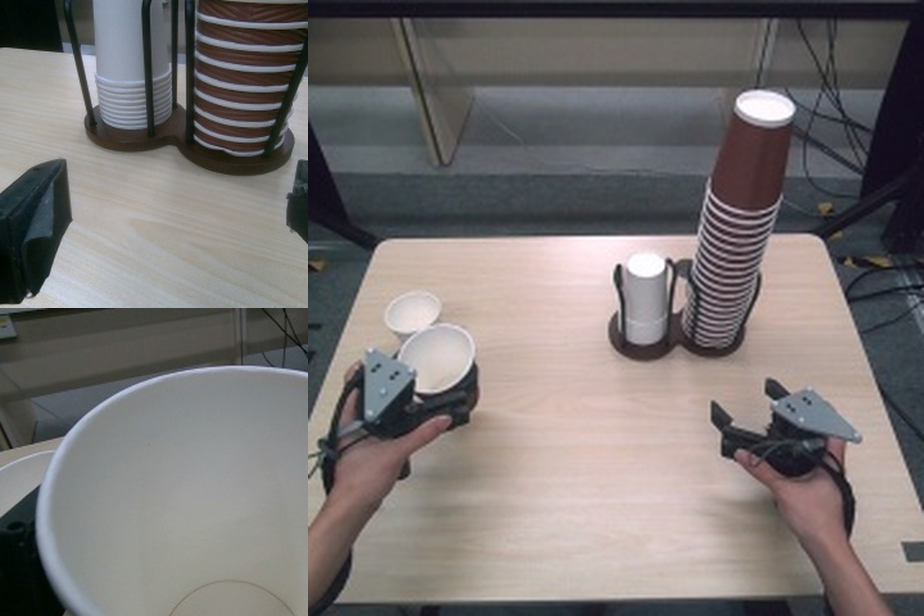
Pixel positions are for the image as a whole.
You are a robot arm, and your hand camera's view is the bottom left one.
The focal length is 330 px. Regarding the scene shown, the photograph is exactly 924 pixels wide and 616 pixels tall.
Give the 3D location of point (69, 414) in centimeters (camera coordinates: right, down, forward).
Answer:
(-53.3, -30.6, 224.1)

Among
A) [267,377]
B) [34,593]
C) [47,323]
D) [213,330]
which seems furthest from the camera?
[213,330]

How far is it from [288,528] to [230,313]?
5.363ft

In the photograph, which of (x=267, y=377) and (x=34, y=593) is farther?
(x=267, y=377)

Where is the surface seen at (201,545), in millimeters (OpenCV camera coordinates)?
(21, 37, 147)

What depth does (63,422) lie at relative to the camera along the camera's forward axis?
84.28 inches

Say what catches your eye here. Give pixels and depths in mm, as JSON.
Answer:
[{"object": "cup", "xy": [255, 498], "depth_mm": 133}]

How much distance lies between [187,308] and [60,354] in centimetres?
60.7

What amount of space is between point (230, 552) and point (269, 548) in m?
0.02

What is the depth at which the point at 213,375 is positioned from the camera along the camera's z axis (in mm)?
105

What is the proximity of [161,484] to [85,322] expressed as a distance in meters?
1.50

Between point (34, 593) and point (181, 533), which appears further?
point (181, 533)

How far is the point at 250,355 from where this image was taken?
166.2cm

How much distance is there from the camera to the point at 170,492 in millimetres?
124

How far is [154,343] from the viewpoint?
1563 mm

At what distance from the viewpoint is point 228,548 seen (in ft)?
0.49

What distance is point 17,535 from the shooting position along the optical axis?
6.9cm

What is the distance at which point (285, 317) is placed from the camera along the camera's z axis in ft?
5.07
